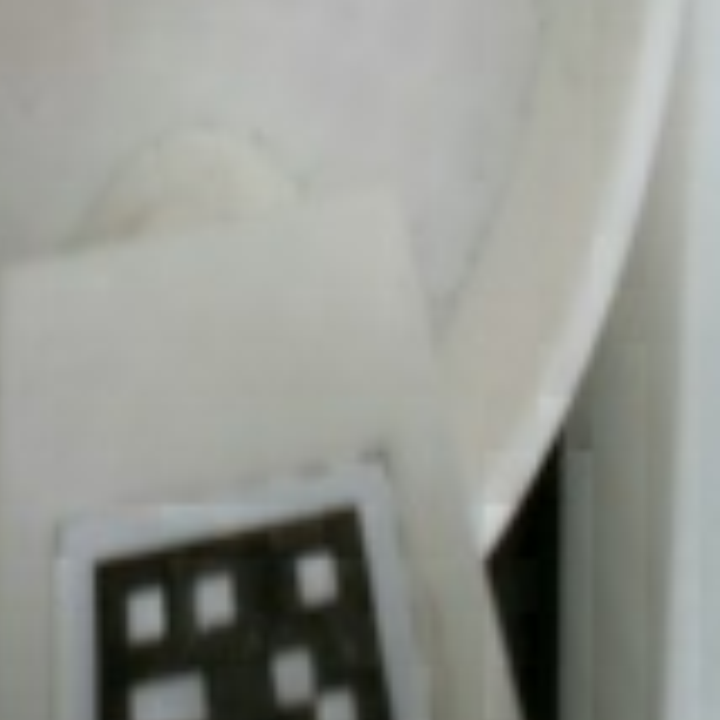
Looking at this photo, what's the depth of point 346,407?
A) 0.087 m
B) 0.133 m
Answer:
A
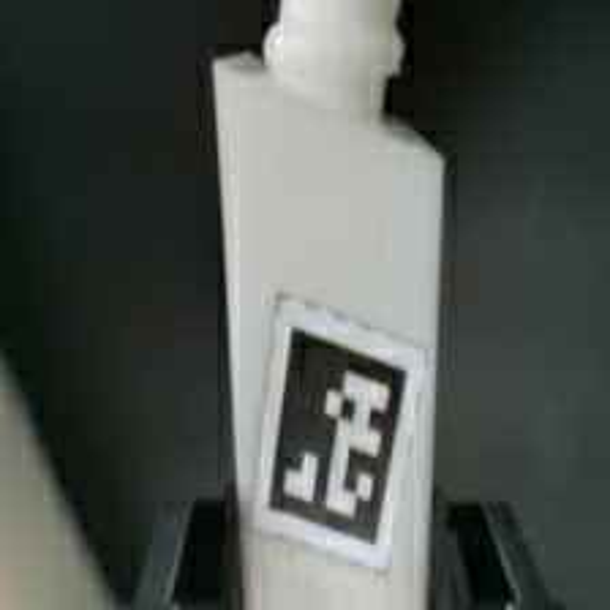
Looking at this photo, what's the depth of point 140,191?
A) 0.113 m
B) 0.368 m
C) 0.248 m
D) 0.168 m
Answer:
A
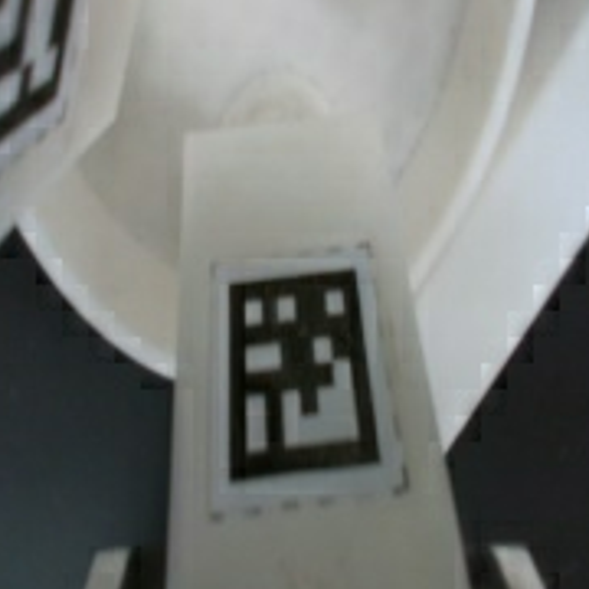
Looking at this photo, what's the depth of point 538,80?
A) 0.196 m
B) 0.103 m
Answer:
B
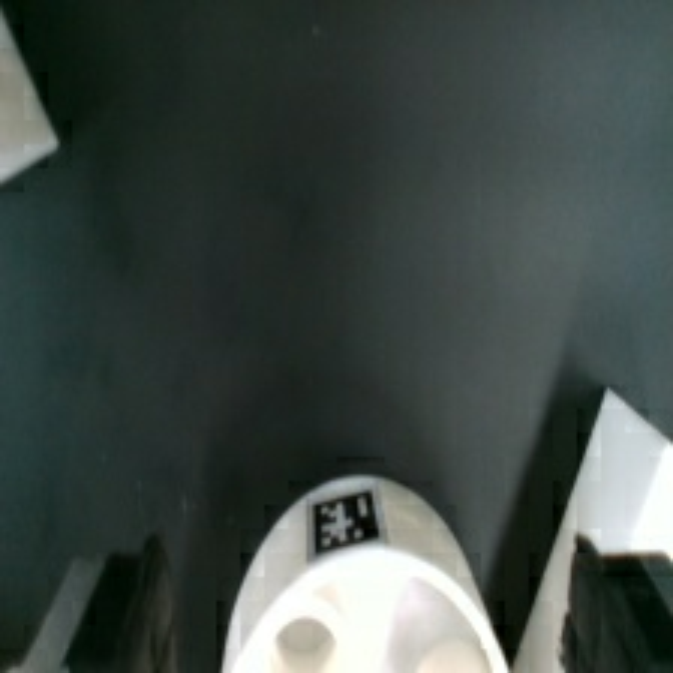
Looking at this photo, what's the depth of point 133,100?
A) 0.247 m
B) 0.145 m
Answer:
B
